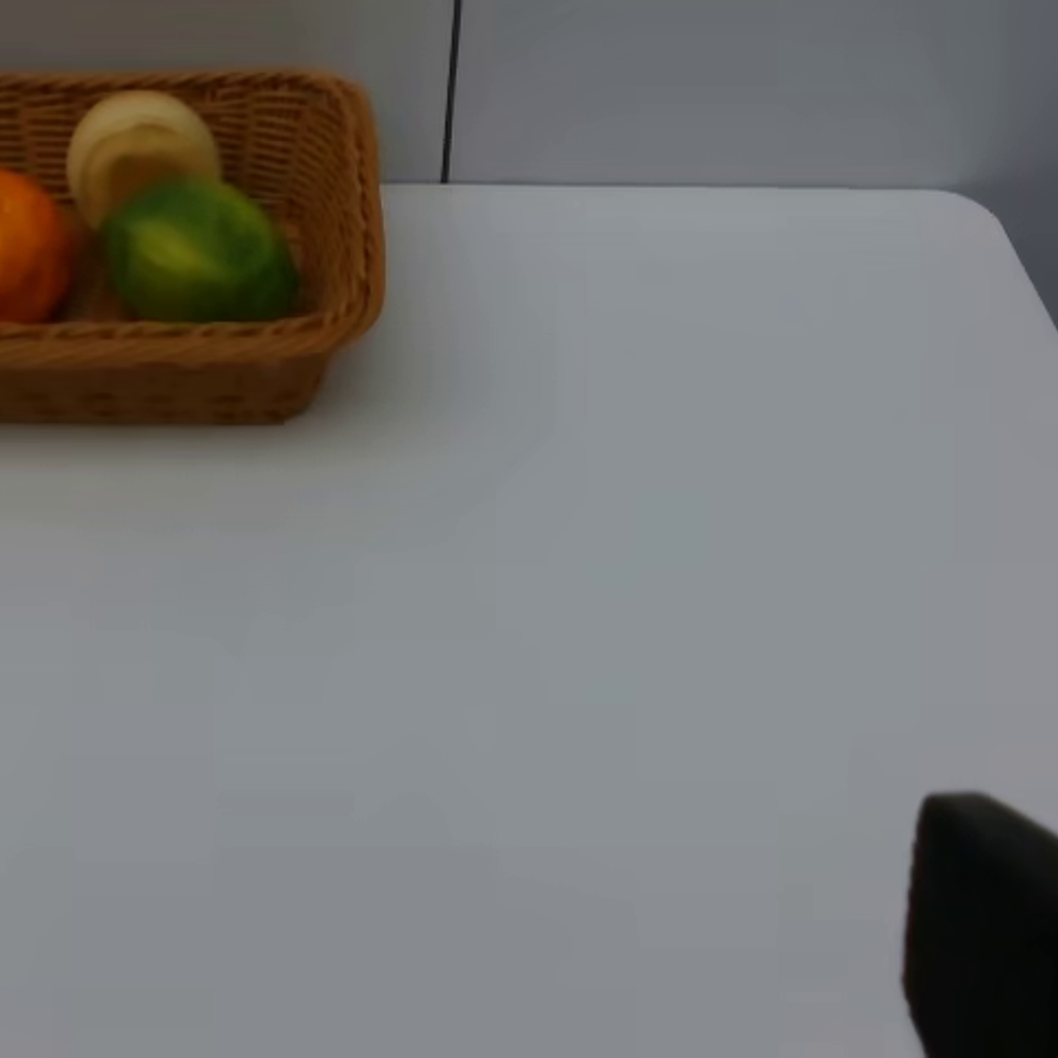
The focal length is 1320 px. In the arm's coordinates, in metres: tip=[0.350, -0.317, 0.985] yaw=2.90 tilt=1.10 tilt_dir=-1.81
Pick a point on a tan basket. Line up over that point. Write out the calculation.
Tan basket: pixel (14, 364)
Going straight down, the gripper lands: below the picture
Gap right in the picture ≈ -0.128 m
Gap up in the picture ≈ 0.305 m
Picture right, in the arm's axes = (cos(yaw), sin(yaw)) = (cos(2.90), sin(2.90)) = (-0.971, 0.239)
Picture up, in the arm's axes = (-sin(yaw), cos(yaw)) = (-0.239, -0.971)
Move = gap right × picture right + gap up × picture up = -0.128 × (-0.971, 0.239) + 0.305 × (-0.239, -0.971) = (0.051, -0.327) m
New position = tip + move = (0.350, -0.317) + (0.051, -0.327) = (0.401, -0.644) m
Length of the move = √(0.051² + (-0.327)²) = 0.331 m
Already lined up (within 0.02 m)? 0.331 ≥ 0.02, so no
